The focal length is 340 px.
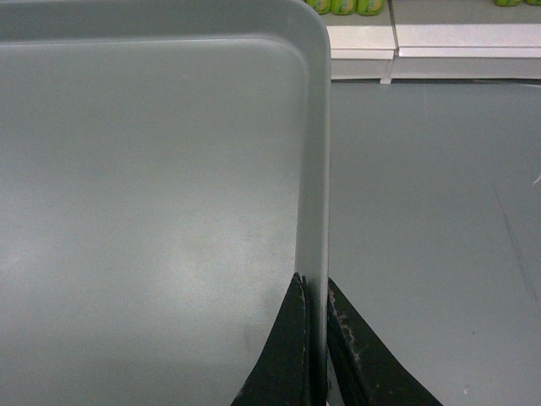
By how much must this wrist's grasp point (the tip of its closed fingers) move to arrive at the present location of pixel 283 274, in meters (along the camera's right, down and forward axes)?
(-0.006, -0.002, 0.005)

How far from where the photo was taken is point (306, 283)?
86 mm

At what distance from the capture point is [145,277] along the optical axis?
0.354 ft

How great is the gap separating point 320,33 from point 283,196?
0.205ft

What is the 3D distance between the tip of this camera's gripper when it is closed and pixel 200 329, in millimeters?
34

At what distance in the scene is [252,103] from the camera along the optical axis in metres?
0.14

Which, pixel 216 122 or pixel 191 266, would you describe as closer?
pixel 191 266

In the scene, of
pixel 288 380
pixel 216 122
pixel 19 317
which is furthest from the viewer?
pixel 216 122

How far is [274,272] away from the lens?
106 millimetres

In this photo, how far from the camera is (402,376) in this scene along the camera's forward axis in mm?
63

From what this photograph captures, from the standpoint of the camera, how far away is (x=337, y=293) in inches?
3.37

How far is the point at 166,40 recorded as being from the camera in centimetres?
15.2

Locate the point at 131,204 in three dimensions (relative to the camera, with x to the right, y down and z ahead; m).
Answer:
(-0.051, -0.001, 0.119)

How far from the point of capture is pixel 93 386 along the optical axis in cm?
9.6

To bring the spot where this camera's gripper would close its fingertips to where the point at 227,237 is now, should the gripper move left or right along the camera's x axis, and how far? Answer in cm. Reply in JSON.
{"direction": "left", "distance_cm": 2.5}

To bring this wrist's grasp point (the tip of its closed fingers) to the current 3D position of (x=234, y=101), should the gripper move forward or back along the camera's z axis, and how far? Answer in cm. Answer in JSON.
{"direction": "forward", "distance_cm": 3.5}

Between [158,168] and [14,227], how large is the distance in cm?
5.6

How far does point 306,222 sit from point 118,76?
10.8 cm

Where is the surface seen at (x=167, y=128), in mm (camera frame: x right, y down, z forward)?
(-42, -31, 133)

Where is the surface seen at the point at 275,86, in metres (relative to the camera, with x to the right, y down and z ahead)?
(0.000, -0.049, 0.137)

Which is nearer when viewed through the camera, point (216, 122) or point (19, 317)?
point (19, 317)

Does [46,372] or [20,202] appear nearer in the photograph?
[46,372]

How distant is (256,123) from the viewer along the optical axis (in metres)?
0.13

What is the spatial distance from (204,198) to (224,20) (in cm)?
8.0

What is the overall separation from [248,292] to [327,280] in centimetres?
2.7

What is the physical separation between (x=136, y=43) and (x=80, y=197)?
79 mm

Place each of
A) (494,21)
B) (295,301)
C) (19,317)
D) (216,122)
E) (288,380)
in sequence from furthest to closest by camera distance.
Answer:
(494,21)
(216,122)
(19,317)
(295,301)
(288,380)
